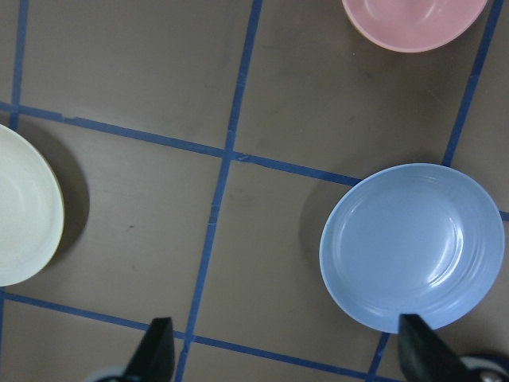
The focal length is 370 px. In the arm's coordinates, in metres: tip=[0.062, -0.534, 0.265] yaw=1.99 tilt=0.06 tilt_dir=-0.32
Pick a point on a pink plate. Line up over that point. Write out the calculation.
Pink plate: at (400, 25)
Going straight down, the gripper lands at: (276, 204)
Gap right in the picture ~ 0.124 m
Gap up in the picture ~ 0.185 m
Picture right, in the arm's axes = (cos(yaw), sin(yaw)) = (cos(1.99), sin(1.99)) = (-0.407, 0.913)
Picture up, in the arm's axes = (-sin(yaw), cos(yaw)) = (-0.913, -0.407)
Move = gap right * picture right + gap up * picture up = 0.124 * (-0.407, 0.913) + 0.185 * (-0.913, -0.407) = (-0.219, 0.038) m
New position = tip + move = (0.062, -0.534) + (-0.219, 0.038) = (-0.157, -0.496) m
Distance to move = sqrt((-0.219)**2 + 0.038**2) = 0.222 m
Lined up already (within 0.02 m)? 0.222 >= 0.02, so no
